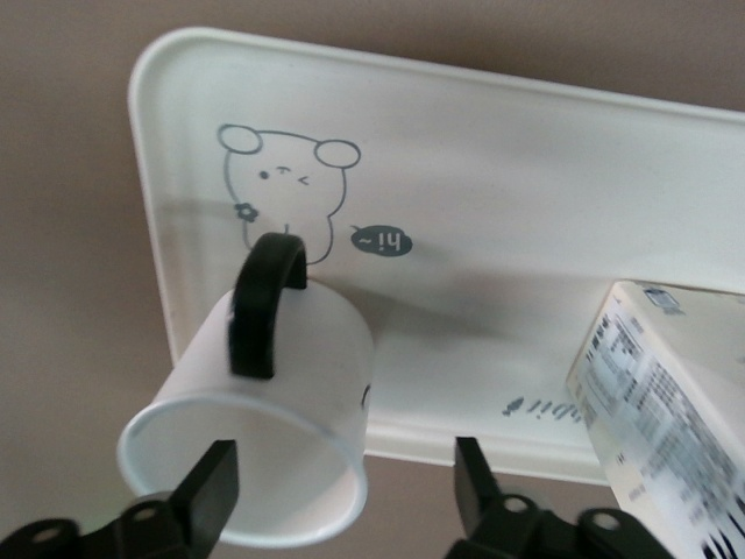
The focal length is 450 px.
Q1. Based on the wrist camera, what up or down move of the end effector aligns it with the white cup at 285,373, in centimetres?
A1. up 3.0

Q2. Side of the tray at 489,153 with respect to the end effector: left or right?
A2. right

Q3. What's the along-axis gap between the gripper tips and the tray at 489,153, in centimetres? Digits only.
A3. 3.1

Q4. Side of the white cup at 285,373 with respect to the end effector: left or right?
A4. left

